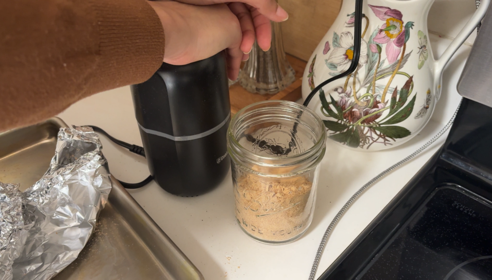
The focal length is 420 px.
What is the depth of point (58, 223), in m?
0.414
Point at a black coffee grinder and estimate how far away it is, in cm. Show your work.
Position in the image: (185, 124)
Endpoints: (184, 195), (187, 64)
Span in the image = √((187 − 184)² + (195 − 64)²) = 131 px
Real span ≈ 12.7 cm
Depth = focal length × real span ÷ span in the image = 420 × 12.7 ÷ 131 = 40.7 cm
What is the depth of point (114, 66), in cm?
29.1
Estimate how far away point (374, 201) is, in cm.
45.2
